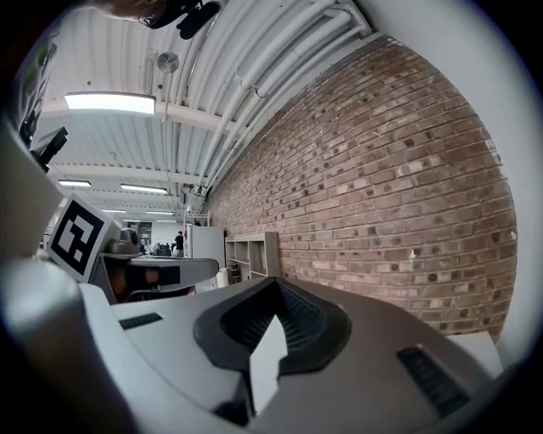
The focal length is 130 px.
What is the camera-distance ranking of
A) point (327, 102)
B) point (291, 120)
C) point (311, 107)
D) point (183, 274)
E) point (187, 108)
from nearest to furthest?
point (183, 274)
point (327, 102)
point (311, 107)
point (291, 120)
point (187, 108)

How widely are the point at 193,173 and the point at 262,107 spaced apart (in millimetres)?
2424

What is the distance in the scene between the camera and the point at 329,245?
67.3 cm

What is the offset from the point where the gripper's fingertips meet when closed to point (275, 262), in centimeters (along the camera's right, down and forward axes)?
(1.9, 29.8, 83.8)

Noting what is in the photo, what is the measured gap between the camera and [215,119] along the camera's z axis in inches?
51.75

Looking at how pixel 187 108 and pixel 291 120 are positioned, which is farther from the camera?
pixel 187 108

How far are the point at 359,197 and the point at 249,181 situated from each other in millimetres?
1163

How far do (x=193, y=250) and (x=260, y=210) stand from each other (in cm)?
116.0

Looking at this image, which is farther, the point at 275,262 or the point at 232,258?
the point at 232,258

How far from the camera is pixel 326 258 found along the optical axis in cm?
68.3

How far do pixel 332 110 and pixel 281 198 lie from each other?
2.401ft

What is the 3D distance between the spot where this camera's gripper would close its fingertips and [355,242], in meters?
0.616

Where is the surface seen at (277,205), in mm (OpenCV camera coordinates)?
(33, -87, 1038)

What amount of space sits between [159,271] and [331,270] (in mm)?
747

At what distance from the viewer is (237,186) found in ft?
5.700

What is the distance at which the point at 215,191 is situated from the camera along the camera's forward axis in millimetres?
2729

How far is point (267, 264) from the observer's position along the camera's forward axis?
0.897 metres

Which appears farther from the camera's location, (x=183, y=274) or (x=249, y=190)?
(x=249, y=190)

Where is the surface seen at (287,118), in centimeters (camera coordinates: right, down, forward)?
(12.2, -89.3, 100.0)

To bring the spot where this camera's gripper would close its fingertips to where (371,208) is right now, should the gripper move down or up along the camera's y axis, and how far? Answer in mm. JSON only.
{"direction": "up", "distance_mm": 87}

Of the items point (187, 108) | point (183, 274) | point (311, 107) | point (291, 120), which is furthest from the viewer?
point (187, 108)

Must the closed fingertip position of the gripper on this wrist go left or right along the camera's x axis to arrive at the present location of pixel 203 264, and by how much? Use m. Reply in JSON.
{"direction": "left", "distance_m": 0.076}

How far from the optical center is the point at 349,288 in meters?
0.555

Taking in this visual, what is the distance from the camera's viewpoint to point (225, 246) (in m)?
1.868

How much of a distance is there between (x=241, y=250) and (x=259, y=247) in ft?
0.921

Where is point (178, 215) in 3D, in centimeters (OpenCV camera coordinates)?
(-350.6, -2.0, 410.9)

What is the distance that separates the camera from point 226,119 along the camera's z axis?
111.0 cm
